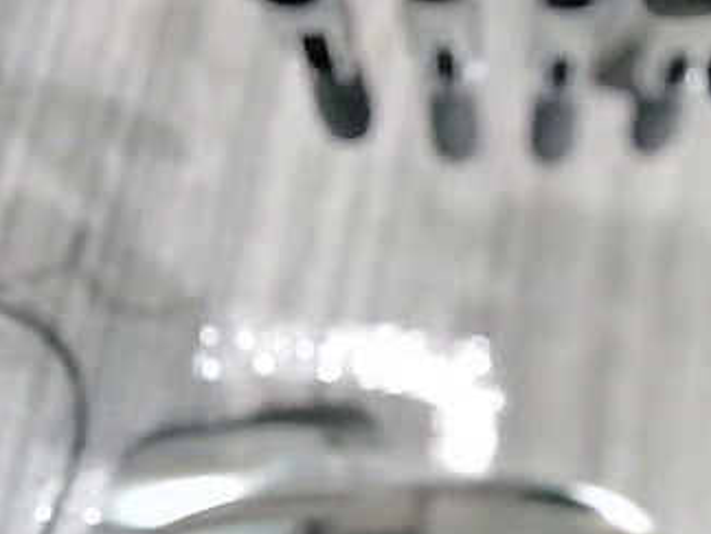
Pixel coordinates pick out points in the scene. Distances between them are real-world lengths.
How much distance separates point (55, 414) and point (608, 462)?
0.48 metres

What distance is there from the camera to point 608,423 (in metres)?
0.62

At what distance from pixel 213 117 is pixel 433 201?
20.0cm

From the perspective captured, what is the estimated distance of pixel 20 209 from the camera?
0.56 m

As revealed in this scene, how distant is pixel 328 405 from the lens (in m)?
0.58

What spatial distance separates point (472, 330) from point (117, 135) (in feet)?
1.11

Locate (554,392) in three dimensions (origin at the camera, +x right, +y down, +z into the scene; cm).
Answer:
(19.3, 12.1, 61.8)

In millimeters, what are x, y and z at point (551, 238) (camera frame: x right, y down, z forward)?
(195, -29, 633)

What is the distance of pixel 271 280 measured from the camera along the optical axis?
58.1cm

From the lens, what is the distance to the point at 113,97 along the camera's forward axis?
1.894 ft

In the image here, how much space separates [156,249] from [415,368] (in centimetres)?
23.6

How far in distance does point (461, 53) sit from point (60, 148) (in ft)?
1.64

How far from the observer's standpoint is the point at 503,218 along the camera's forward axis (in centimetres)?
62.6

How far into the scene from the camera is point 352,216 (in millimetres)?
599

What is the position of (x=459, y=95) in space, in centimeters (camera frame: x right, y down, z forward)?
(2.4, -3.9, 14.8)

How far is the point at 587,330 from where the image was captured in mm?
631

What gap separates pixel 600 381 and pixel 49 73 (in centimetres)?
54.7

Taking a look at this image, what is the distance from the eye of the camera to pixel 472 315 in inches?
24.07
